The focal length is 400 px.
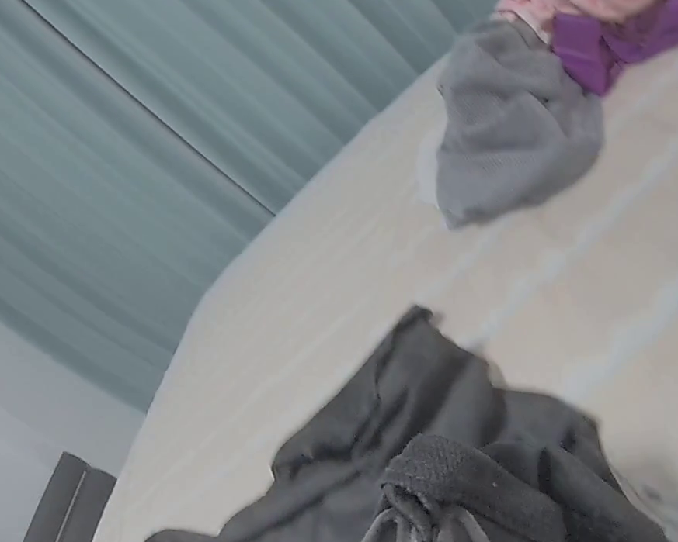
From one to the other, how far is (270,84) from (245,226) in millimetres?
579

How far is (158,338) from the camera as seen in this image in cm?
207.4

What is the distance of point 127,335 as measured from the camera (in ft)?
6.801

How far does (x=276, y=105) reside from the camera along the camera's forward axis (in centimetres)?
144.5

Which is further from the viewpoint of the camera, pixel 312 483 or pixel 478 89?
pixel 478 89

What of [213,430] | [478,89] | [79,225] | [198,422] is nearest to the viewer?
[478,89]

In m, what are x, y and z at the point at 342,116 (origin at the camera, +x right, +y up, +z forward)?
(0.003, 0.567, 1.450)

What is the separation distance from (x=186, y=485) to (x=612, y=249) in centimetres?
53.6

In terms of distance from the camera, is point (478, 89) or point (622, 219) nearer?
point (622, 219)

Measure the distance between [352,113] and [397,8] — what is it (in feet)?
1.316

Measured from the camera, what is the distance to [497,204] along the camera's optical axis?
285mm

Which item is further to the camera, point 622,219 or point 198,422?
point 198,422

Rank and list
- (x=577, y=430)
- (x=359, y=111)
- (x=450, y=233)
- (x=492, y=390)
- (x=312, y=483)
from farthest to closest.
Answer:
(x=359, y=111), (x=450, y=233), (x=312, y=483), (x=492, y=390), (x=577, y=430)

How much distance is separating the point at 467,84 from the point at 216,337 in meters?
0.717

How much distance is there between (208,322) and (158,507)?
583mm

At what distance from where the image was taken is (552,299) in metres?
0.206

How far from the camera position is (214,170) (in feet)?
5.201

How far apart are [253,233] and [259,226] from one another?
0.144 feet

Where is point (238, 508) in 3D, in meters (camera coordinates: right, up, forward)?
(-0.100, -0.214, 0.334)

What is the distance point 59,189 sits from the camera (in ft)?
5.421

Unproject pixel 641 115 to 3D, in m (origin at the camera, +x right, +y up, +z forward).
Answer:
(0.219, 0.123, 0.239)

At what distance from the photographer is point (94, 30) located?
1311mm

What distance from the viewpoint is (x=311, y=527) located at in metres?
0.235
